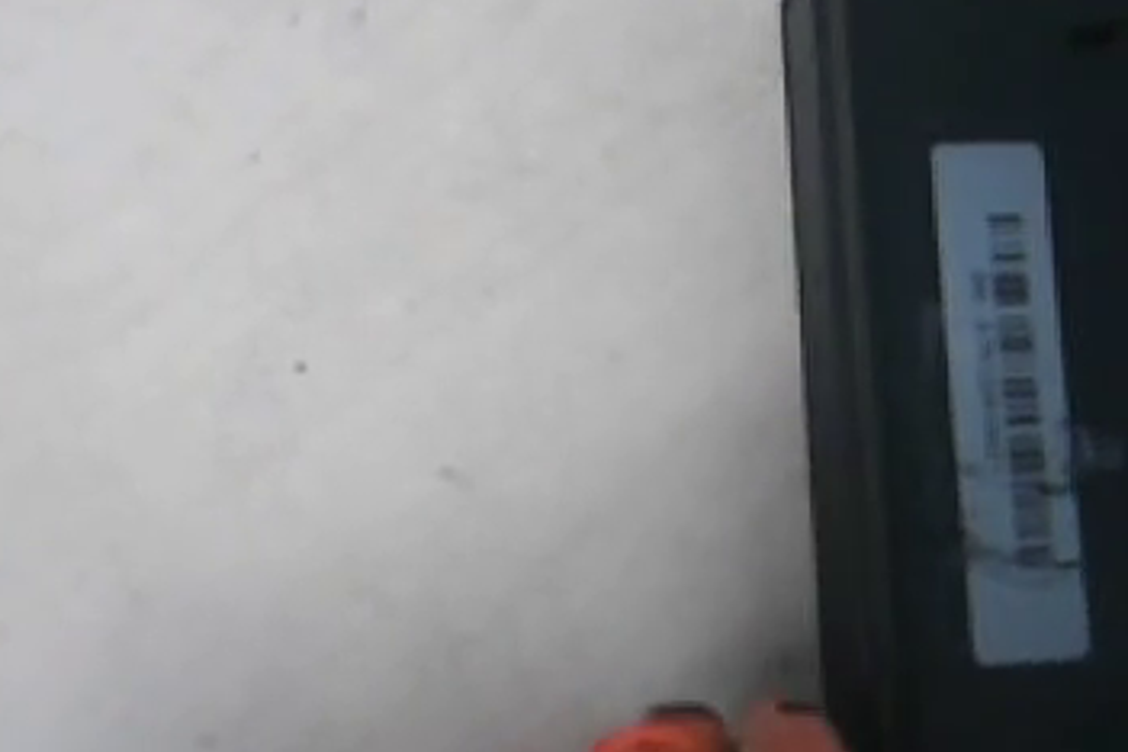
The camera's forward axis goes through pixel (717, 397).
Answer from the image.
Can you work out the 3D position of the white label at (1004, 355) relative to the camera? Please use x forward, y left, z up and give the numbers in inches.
(4.7, -0.9, 0.1)
